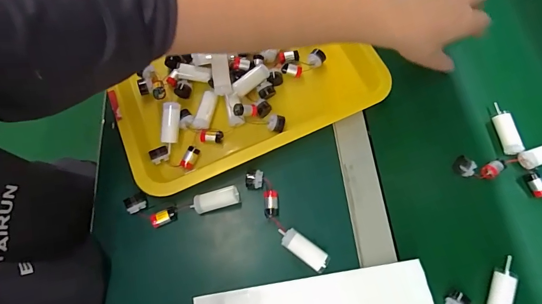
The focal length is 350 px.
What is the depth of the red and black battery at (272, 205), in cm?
39.9
